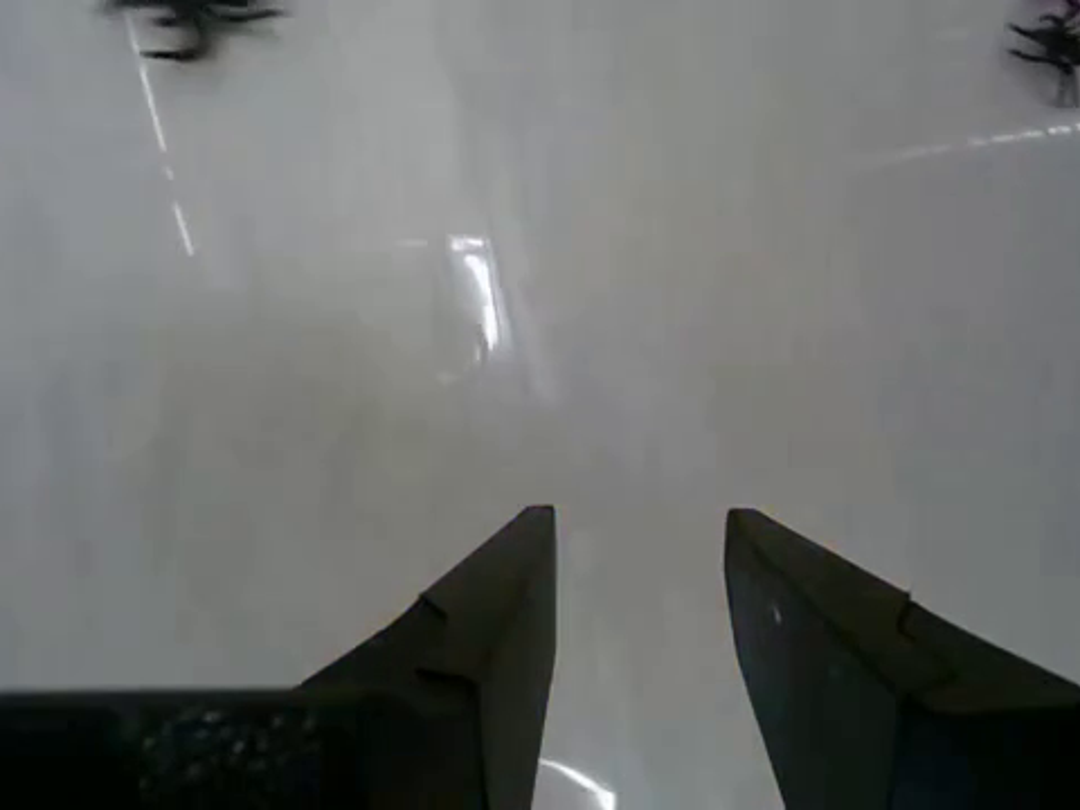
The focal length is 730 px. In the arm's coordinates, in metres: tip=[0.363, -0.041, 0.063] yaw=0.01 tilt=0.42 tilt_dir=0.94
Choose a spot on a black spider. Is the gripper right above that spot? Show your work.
Black spider: at (1069, 34)
Spot straight below the gripper: (547, 488)
Gap right in the picture: about 0.154 m
Gap up in the picture: about 0.127 m
Picture right, in the arm's axes = (cos(yaw), sin(yaw)) = (cos(0.01), sin(0.01)) = (1.000, 0.010)
Picture up, in the arm's axes = (-sin(yaw), cos(yaw)) = (-0.010, 1.000)
Move = gap right * picture right + gap up * picture up = 0.154 * (1.000, 0.010) + 0.127 * (-0.010, 1.000) = (0.153, 0.129) m
New position = tip + move = (0.363, -0.041) + (0.153, 0.129) = (0.516, 0.088) m
Length of the move = sqrt(0.153^2 + 0.129^2) = 0.200 m
Lined up (within 0.02 m)? 0.200 >= 0.02, so no
